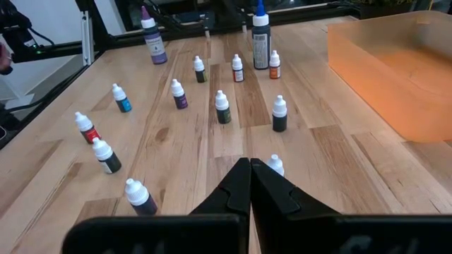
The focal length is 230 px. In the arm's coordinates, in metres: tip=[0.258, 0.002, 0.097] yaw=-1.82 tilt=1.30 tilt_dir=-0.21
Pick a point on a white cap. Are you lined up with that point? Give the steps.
White cap: pixel (137, 192)
Going straight down, the gripper lands: below the picture
Gap right in the picture ≈ -0.101 m
Gap up in the picture ≈ 0.051 m
Picture right, in the arm's axes = (cos(yaw), sin(yaw)) = (cos(-1.82), sin(-1.82)) = (-0.247, -0.969)
Picture up, in the arm's axes = (-sin(yaw), cos(yaw)) = (0.969, -0.247)
Move = gap right × picture right + gap up × picture up = -0.101 × (-0.247, -0.969) + 0.051 × (0.969, -0.247) = (0.074, 0.085) m
Goal = tip + move = (0.258, 0.002) + (0.074, 0.085) = (0.332, 0.087) m
Distance to move = √(0.074² + 0.085²) = 0.113 m
Lined up (within 0.02 m)? 0.113 ≥ 0.02, so no
